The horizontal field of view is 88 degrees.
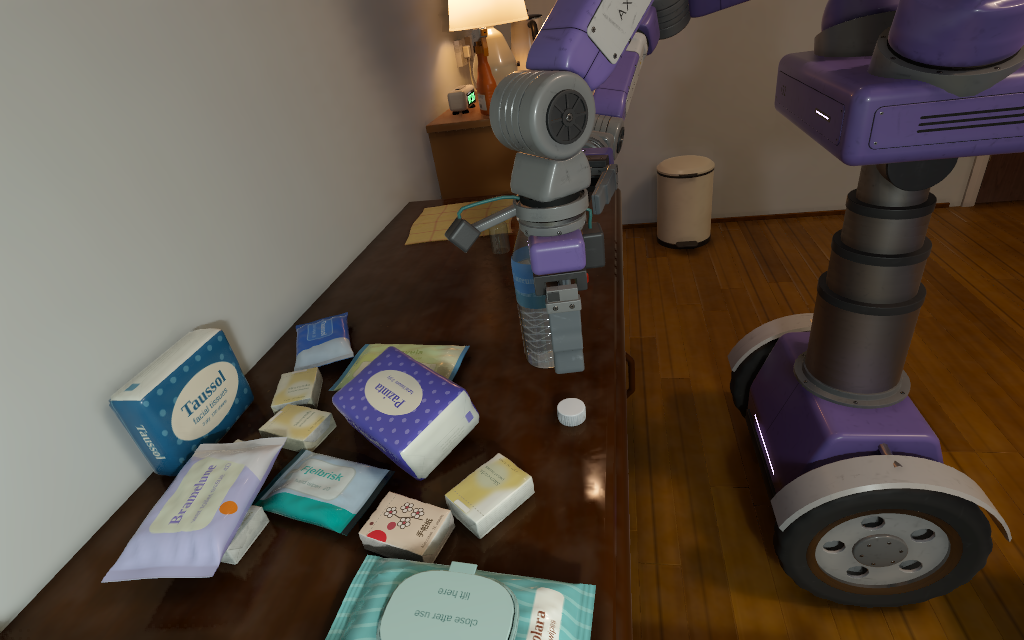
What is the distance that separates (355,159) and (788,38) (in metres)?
2.028

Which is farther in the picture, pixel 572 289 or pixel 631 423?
pixel 631 423

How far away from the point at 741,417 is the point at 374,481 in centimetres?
124.5

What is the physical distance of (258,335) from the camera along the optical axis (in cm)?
84.7

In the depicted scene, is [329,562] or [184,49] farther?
[184,49]

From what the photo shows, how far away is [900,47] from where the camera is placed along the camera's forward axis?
64.6 centimetres

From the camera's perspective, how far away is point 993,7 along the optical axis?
1.857 feet

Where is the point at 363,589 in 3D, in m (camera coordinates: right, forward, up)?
(-0.125, 0.450, -0.227)

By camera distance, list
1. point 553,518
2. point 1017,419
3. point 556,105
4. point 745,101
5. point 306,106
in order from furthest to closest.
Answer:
1. point 745,101
2. point 1017,419
3. point 306,106
4. point 553,518
5. point 556,105

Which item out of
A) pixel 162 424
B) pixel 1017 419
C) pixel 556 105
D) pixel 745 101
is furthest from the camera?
pixel 745 101

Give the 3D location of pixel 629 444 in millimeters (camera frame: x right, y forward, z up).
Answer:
(327, 1489, -347)

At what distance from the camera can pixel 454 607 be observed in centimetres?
39.9

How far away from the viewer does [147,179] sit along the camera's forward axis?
65.8 cm

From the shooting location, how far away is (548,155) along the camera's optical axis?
439 mm

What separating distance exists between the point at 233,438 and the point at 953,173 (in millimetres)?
3030

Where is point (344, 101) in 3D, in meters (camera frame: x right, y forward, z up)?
(-0.356, 1.135, 0.464)

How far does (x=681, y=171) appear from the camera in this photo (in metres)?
2.316

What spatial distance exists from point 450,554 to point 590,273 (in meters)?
0.573

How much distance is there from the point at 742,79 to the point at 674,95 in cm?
28.9

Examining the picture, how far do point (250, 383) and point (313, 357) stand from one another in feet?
0.334

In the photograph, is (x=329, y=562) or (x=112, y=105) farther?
(x=112, y=105)

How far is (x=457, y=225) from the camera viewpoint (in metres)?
0.483

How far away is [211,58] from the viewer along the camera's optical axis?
30.25 inches
